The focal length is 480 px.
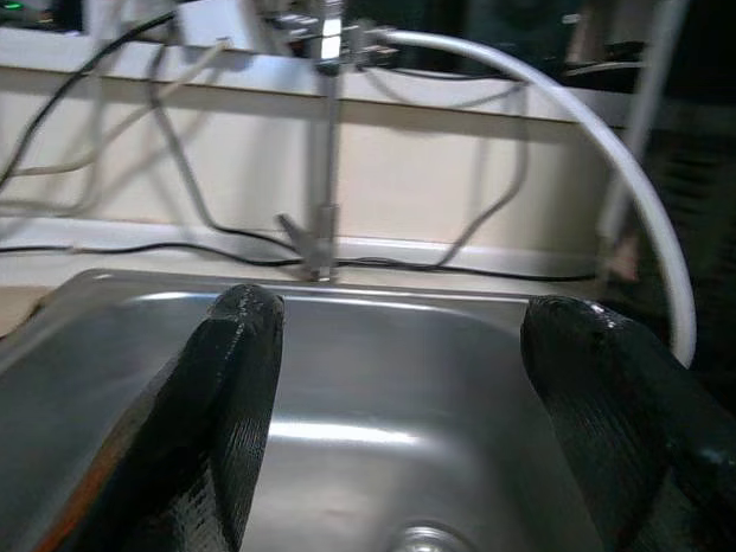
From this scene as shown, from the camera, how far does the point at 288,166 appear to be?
55.1 cm

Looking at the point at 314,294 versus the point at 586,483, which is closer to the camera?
the point at 586,483

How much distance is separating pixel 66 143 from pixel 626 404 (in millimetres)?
605

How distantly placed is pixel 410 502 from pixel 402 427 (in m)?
0.08

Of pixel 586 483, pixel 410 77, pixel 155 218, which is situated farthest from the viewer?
pixel 155 218

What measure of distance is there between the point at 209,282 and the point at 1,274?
210 millimetres

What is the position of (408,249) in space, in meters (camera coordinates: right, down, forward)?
(0.050, -0.033, 0.591)

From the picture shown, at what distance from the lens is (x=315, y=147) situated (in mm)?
545

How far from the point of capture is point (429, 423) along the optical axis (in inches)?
21.44

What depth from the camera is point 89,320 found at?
0.44 metres

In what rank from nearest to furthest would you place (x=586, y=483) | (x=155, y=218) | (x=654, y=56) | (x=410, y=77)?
(x=586, y=483), (x=654, y=56), (x=410, y=77), (x=155, y=218)

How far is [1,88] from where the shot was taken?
19.34 inches

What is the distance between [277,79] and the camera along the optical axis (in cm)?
49.1

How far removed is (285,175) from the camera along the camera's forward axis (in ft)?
1.82

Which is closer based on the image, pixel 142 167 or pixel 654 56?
pixel 654 56

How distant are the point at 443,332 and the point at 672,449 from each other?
0.46 meters

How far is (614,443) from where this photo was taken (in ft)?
0.23

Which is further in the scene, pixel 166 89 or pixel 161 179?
pixel 161 179

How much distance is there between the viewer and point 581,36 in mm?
543

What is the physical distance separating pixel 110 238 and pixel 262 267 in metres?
0.18

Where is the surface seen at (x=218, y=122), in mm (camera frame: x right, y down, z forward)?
(-167, -171, 526)

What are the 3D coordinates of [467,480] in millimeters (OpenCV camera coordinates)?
(106, 219, 504)

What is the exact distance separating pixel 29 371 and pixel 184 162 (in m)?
0.27
